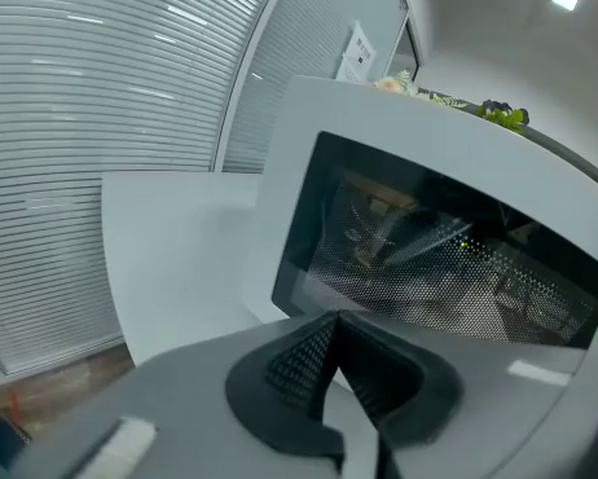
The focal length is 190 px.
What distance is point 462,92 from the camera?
138.9 centimetres

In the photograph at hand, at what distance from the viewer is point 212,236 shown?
1.210 feet

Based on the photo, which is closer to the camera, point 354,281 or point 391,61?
point 354,281

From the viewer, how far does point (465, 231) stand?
0.084m

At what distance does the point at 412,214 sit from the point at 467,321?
0.283ft

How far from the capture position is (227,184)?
62.6 centimetres

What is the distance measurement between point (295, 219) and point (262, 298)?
0.102 meters

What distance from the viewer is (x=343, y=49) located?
0.743 metres

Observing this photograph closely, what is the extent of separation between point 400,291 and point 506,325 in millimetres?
78

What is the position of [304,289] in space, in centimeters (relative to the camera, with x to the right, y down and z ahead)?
(0.4, 4.3, 16.9)

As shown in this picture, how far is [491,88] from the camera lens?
3.782 ft

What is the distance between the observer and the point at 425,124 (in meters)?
0.079

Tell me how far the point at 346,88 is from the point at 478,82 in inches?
113.28

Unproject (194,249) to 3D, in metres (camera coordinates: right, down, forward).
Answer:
(-0.176, 0.018, 0.323)

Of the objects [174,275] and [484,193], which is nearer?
[484,193]

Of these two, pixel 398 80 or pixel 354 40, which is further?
pixel 354 40

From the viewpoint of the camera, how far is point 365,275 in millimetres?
132

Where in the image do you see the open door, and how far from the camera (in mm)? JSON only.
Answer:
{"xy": [448, 250], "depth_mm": 93}
